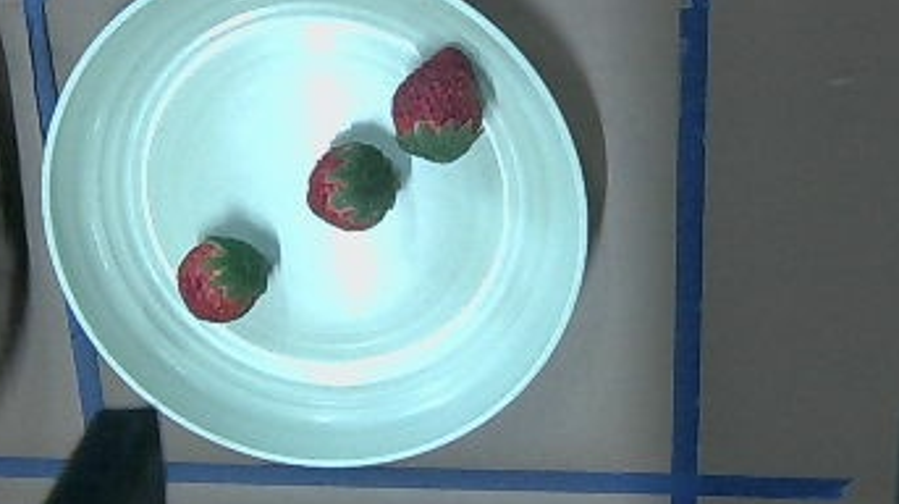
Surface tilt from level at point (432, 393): 28°
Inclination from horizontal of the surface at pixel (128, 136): 20°
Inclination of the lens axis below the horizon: 65°
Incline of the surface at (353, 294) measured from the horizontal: 2°
